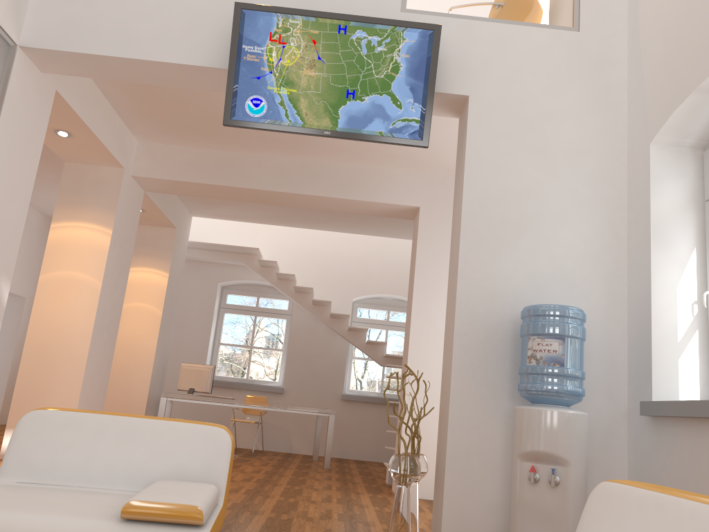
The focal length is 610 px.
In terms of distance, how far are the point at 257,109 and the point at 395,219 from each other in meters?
4.60

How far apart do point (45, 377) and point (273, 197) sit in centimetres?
294

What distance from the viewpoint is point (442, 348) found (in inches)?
250

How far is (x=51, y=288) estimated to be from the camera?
6138 millimetres

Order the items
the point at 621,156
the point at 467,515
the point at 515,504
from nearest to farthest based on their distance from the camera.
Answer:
the point at 515,504 < the point at 467,515 < the point at 621,156

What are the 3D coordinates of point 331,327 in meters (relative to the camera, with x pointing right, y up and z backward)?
(-0.35, -0.96, -9.64)

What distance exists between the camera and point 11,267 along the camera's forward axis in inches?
176

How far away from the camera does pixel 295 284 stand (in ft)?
32.1

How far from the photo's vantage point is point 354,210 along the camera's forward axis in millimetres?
7026

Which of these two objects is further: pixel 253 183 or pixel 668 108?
pixel 253 183

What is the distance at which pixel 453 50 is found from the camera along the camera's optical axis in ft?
14.3

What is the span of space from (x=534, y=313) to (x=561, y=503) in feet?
3.41

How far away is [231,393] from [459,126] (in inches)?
270

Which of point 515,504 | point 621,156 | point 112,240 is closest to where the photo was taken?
point 515,504

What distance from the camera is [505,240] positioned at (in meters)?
4.07

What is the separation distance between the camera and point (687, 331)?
3664 millimetres

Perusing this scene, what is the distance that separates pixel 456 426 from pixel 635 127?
7.67ft

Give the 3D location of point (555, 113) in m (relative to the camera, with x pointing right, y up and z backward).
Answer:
(1.40, 1.07, -4.29)

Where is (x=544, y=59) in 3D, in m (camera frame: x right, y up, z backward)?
(1.36, 1.47, -4.38)

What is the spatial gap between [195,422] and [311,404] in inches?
294

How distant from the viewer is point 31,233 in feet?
32.3

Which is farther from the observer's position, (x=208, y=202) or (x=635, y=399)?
(x=208, y=202)

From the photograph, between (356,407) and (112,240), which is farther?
(356,407)
